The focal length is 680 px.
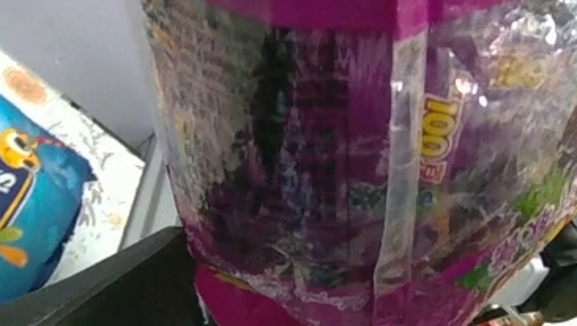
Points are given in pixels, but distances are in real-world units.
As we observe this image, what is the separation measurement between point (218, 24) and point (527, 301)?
0.483 m

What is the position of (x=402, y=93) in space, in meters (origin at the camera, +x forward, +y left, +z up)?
(0.085, -0.015, 0.009)

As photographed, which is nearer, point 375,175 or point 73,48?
point 375,175

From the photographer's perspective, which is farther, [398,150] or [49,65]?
[49,65]

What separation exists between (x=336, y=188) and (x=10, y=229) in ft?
1.238

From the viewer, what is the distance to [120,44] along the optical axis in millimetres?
705

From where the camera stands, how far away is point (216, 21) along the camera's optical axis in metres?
0.086

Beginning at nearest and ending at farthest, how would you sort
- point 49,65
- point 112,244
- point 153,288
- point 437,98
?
1. point 437,98
2. point 153,288
3. point 112,244
4. point 49,65

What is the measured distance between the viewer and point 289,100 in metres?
0.088

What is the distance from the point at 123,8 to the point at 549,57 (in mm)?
638

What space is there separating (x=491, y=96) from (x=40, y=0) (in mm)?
656

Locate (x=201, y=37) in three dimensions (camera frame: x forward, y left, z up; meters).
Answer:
(0.089, 0.011, 0.016)

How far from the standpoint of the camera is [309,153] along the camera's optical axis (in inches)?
3.58

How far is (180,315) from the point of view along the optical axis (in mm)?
147

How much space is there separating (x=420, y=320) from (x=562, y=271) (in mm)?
426

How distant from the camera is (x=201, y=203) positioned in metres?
0.108

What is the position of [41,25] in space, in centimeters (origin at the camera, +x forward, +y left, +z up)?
(69.2, 23.2, 13.2)

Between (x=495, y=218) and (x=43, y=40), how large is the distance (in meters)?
0.658

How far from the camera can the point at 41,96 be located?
2.033 feet

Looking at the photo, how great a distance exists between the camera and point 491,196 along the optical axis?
103 millimetres

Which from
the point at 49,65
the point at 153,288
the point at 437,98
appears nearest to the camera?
the point at 437,98

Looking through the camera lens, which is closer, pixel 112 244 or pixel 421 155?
pixel 421 155

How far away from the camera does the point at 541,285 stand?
0.501 meters
